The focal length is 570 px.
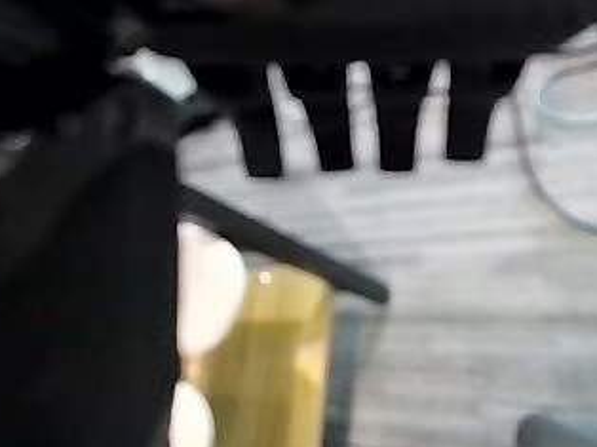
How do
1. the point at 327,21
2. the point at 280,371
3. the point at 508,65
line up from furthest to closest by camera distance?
the point at 280,371
the point at 508,65
the point at 327,21

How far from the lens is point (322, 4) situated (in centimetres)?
6.0

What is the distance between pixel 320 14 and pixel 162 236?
42 millimetres

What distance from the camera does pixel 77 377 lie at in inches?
3.18

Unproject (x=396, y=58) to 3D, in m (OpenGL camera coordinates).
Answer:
(0.013, 0.022, -0.072)

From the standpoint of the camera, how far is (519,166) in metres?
0.609

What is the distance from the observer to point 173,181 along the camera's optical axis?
0.089m

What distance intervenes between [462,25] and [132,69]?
44mm

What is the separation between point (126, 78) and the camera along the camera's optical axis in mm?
77

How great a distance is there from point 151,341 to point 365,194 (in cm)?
64.8

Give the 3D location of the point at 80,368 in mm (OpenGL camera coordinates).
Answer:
(-27, -18, -81)

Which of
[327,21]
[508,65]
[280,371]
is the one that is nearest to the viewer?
[327,21]

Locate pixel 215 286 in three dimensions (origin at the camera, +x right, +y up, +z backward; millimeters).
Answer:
(-60, -46, -455)

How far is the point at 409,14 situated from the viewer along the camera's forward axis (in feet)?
0.200

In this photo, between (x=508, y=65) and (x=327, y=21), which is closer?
(x=327, y=21)

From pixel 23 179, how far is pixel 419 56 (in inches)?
1.92

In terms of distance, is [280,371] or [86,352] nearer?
[86,352]

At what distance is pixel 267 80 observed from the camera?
0.099m

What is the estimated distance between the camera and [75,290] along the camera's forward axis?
7.8 cm

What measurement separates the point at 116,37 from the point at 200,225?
0.401 m

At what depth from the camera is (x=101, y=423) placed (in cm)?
8.6

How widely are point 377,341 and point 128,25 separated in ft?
2.051
